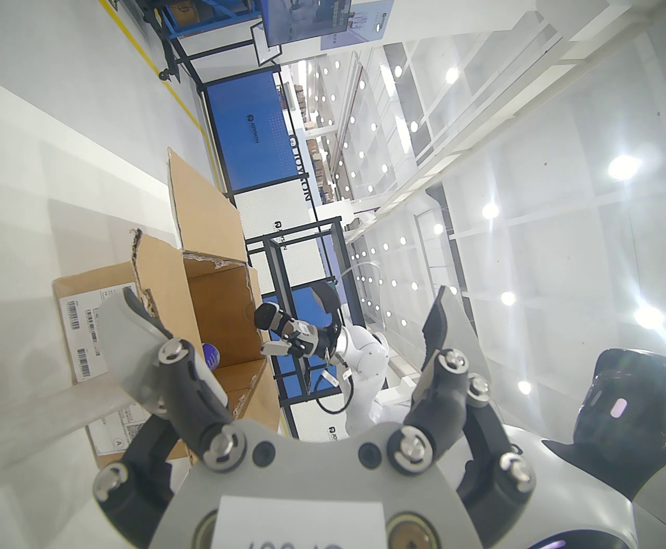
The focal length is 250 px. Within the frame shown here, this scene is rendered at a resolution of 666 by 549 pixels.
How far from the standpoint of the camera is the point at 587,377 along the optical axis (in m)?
3.233

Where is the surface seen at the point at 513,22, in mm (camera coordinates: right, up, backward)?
(2871, 3782, -3206)

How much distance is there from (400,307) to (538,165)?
4.972 m

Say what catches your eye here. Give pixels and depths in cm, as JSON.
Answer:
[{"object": "box", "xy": [208, 208], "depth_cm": 37.9}]

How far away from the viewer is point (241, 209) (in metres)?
3.370

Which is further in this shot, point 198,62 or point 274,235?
point 198,62

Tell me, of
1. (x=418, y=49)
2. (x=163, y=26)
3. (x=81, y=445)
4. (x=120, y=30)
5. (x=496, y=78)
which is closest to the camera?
(x=81, y=445)

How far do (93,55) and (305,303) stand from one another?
2.924 meters

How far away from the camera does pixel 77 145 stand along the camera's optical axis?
34.4cm

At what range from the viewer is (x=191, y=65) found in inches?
112.59

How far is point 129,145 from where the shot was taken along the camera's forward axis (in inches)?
59.93

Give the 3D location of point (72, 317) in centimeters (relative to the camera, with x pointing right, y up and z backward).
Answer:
(-27.0, -4.2, -25.7)

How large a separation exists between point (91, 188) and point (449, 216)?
20.546 feet

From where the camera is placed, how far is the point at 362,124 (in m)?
6.441

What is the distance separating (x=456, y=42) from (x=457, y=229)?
332.8 centimetres

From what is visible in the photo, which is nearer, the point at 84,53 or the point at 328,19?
the point at 84,53

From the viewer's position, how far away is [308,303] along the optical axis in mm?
3425

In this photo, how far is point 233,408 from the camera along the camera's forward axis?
0.359 meters
